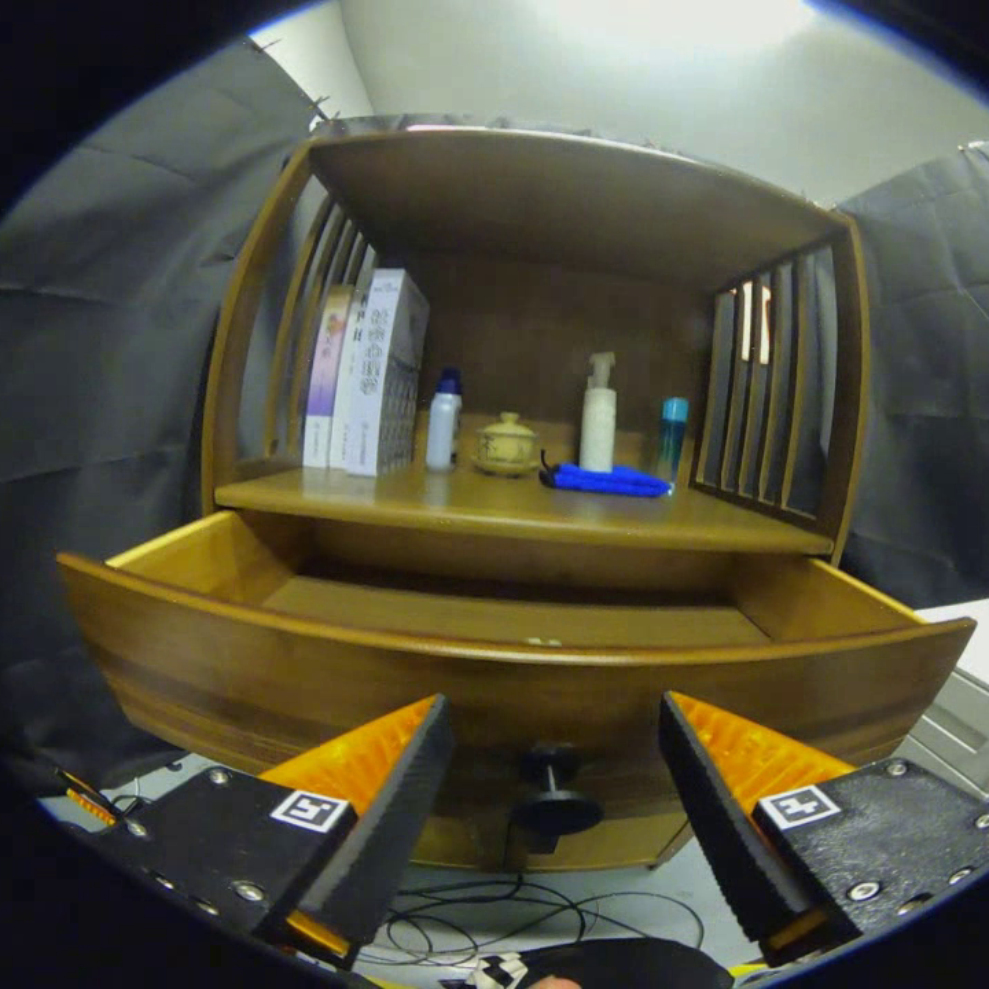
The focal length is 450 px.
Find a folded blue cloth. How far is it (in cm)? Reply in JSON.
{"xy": [609, 480], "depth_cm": 50.9}
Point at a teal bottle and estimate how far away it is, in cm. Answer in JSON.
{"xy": [672, 433], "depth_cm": 58.1}
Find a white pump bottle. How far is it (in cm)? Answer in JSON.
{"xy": [599, 412], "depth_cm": 57.1}
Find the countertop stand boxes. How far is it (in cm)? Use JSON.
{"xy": [368, 371], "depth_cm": 40.6}
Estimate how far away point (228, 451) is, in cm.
29.0
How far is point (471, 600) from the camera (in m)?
0.42
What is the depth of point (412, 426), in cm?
58.6
